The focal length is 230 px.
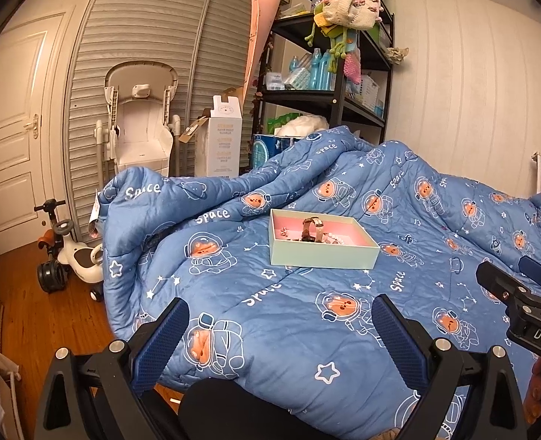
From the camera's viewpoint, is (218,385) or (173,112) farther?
(173,112)

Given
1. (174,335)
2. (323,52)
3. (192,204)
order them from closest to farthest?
(174,335) < (192,204) < (323,52)

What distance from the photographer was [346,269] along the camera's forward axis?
0.40 meters

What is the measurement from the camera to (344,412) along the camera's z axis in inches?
6.21

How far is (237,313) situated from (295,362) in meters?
0.10

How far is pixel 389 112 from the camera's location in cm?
137.1

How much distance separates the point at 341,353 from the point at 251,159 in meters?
0.81

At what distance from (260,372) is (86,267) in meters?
1.17

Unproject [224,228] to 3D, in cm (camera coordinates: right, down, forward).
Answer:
(-9.2, 1.7, 45.3)

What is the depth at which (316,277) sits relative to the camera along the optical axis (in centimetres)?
36.6

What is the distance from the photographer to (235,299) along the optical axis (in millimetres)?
288

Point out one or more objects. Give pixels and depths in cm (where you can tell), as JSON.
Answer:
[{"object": "tall carton", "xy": [225, 137], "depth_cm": 73.0}, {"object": "blue space-print quilt", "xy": [299, 335], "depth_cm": 23.9}, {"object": "folded high chair", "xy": [139, 119], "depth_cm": 117.4}, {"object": "ride-on toy", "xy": [68, 253]}, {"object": "watch", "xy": [311, 230]}]

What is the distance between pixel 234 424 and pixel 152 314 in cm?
19.7

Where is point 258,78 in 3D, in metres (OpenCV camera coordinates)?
(-0.073, -0.766, 1.068)

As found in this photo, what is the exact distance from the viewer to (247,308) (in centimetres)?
27.2

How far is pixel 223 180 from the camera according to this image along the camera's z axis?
514 mm

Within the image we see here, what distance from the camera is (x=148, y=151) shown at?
1.18 metres

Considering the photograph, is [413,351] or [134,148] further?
[134,148]
